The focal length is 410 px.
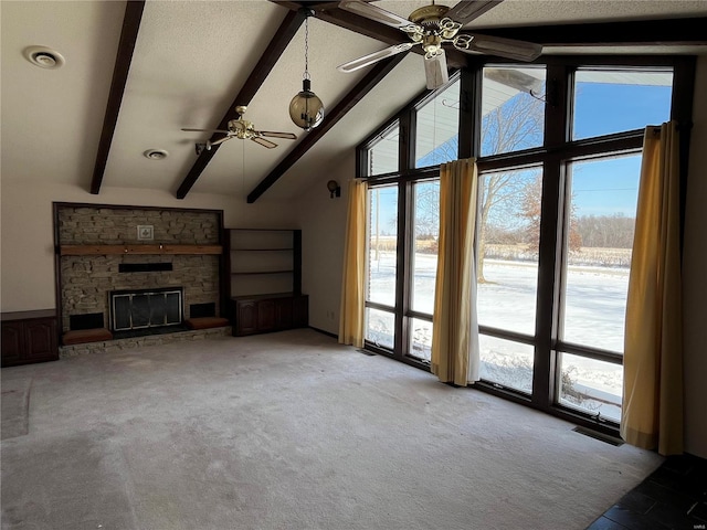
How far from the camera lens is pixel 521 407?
3.96 metres

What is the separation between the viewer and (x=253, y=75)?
13.0ft

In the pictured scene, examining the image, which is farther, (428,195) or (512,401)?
(428,195)

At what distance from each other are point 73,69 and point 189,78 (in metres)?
0.96

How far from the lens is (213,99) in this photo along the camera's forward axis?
435 cm

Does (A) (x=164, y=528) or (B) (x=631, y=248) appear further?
(B) (x=631, y=248)

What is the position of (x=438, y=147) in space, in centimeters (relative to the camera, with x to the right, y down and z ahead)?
(104, -144, 498)

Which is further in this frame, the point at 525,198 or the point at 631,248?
the point at 525,198

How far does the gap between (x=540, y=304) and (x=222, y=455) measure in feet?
10.1

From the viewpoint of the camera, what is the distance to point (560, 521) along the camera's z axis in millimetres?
2391

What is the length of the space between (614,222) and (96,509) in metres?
4.30

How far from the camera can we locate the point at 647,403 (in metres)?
3.08

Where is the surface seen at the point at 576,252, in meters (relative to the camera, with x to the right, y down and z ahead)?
(2.03, -0.12, 3.71)

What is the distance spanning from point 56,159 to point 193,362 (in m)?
3.06

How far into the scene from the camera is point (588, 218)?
360 cm

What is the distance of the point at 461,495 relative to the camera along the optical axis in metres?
2.63

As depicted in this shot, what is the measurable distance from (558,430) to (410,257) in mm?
2646

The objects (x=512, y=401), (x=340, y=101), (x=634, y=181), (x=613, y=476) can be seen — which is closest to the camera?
(x=613, y=476)

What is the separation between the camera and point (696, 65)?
294cm

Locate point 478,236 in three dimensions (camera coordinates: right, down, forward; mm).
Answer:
(1373, -309, 4453)

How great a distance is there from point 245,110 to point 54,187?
133 inches

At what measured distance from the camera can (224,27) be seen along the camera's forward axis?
343cm

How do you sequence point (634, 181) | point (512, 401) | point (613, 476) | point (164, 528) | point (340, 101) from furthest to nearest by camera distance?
point (340, 101)
point (512, 401)
point (634, 181)
point (613, 476)
point (164, 528)
